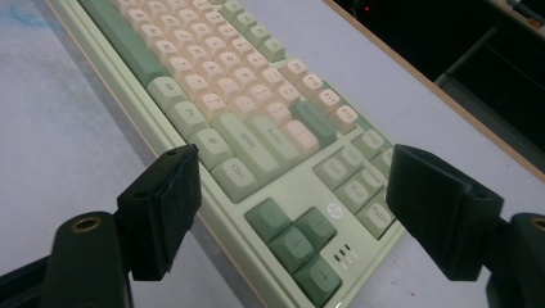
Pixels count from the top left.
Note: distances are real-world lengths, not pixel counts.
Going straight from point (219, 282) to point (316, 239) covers 54 millimetres.
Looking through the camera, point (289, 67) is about 222 millimetres away.
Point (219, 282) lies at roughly 140 millimetres from the camera.
